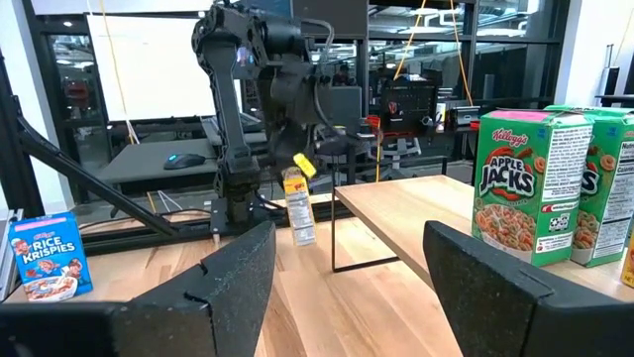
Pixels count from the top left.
Along the optical axis, the spot at (506, 59) lies beyond the spot at (398, 67) by 27 inches.
Seen from the camera, the spot at (424, 321) lies at a depth of 17 inches.
The estimated depth of the spot at (516, 175) from the camera is 10 inches.
For the spot at (46, 76) versus the spot at (288, 257), closer to the camera is the spot at (288, 257).
Looking through the camera, the spot at (189, 229) is about 27 inches away.
